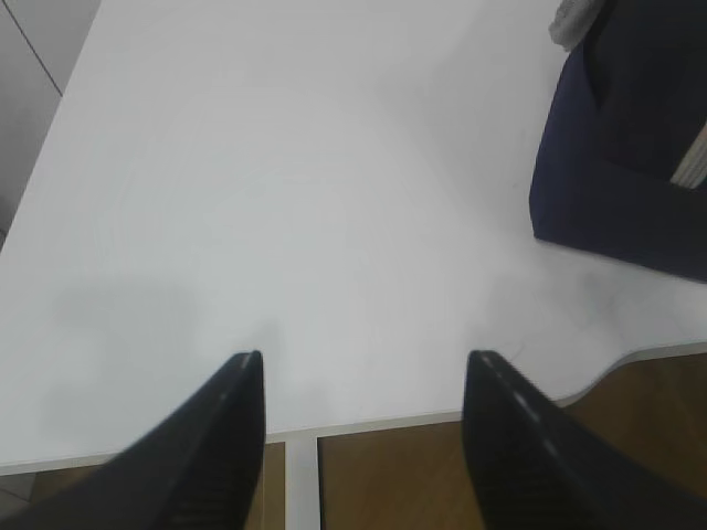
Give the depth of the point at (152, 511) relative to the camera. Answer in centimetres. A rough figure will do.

It's about 6 cm away.

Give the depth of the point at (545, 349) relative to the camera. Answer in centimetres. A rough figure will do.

It's about 35 cm away.

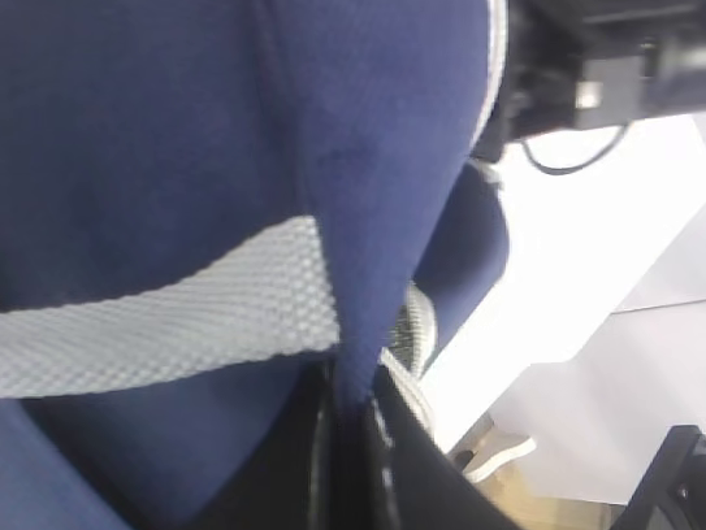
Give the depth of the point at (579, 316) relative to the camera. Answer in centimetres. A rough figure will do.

It's about 55 cm away.

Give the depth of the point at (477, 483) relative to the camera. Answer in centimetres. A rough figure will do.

It's about 146 cm away.

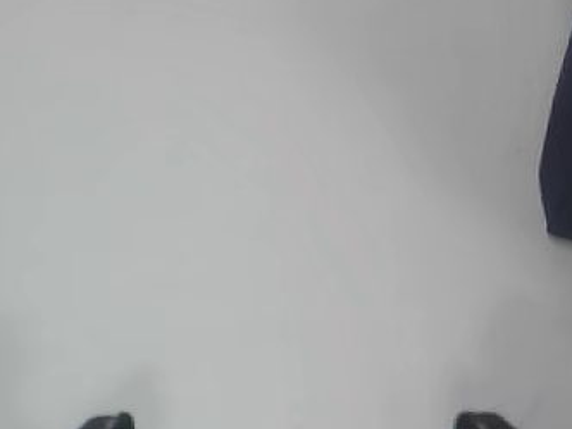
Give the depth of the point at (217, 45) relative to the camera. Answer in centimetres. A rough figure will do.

It's about 51 cm away.

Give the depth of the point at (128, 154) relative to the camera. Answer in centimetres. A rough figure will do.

It's about 46 cm away.

